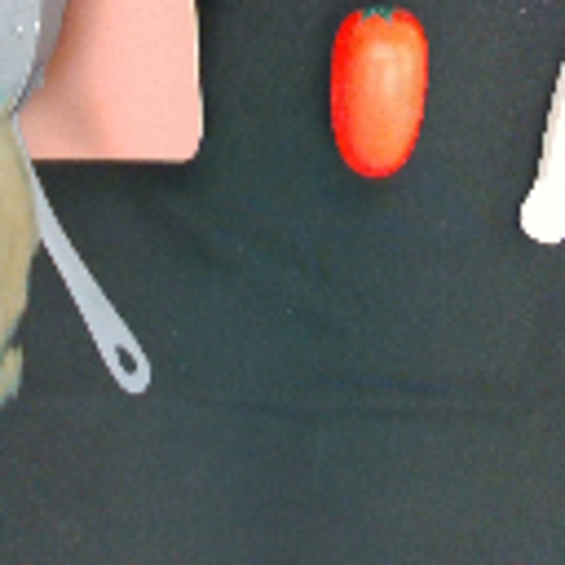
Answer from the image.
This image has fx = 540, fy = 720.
Comparing the spot at pixel (474, 403) with the spot at pixel (461, 77), the nearer to the camera is the spot at pixel (461, 77).
In camera coordinates, the spot at pixel (390, 350) has a depth of 359 millimeters.
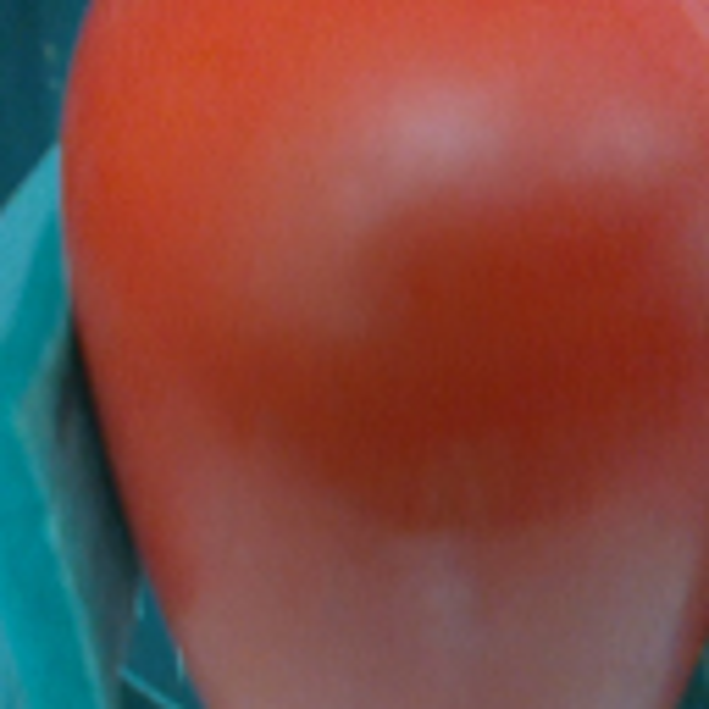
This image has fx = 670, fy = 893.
In camera coordinates, the spot at pixel (429, 290) has a depth of 41 millimeters.
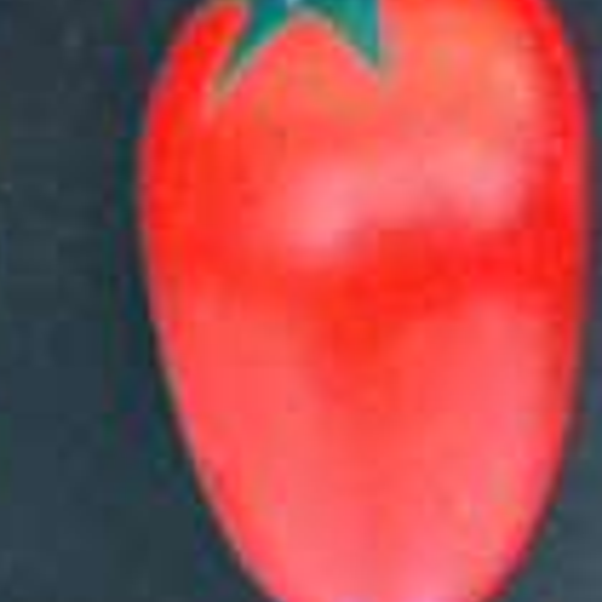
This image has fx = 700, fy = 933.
In camera coordinates, the spot at pixel (94, 530) has a depth of 124 millimeters.
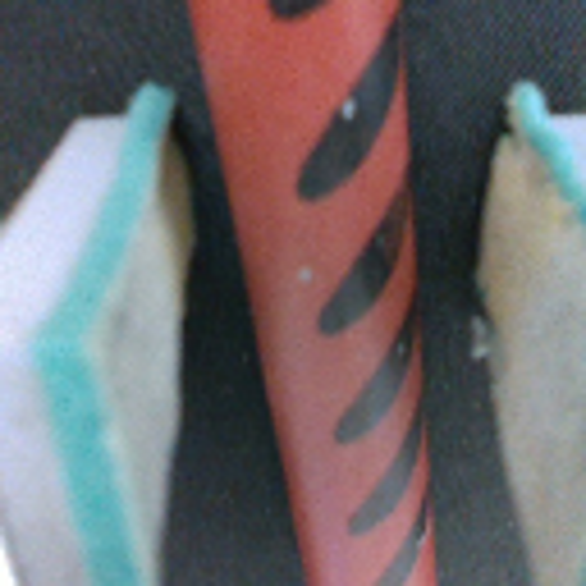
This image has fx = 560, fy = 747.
In camera coordinates, the spot at pixel (194, 396) has a depth of 96 millimeters.
